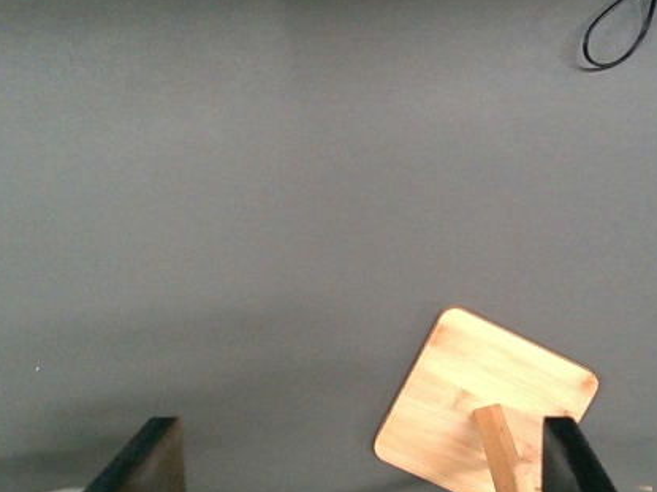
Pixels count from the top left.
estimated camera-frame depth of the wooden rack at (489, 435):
20.5 inches.
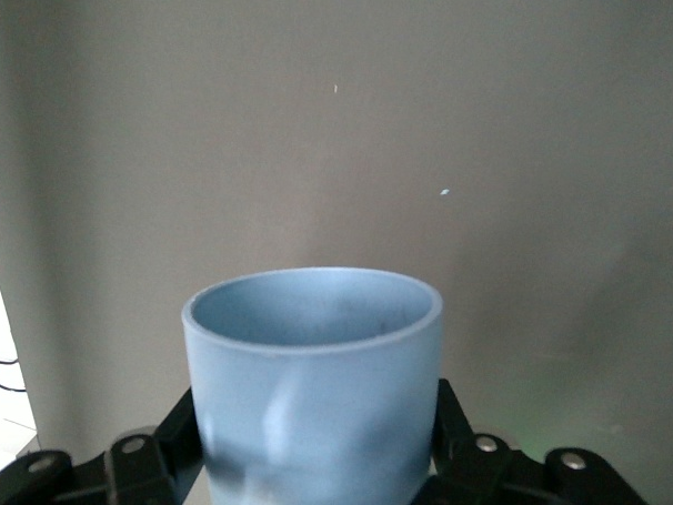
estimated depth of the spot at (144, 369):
29.9 inches.
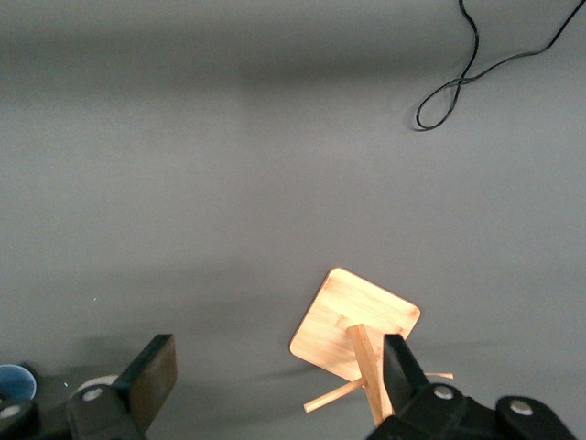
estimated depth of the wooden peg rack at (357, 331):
21.6 inches.
